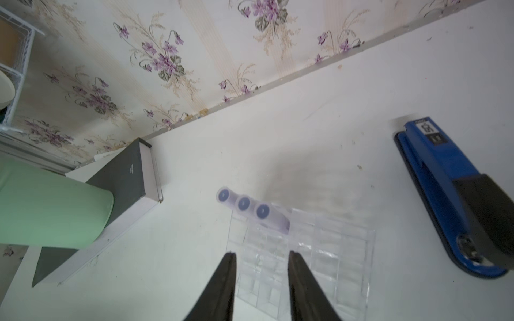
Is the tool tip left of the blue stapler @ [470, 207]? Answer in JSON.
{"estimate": true}
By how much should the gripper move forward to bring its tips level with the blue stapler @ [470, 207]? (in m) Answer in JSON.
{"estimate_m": 0.058}
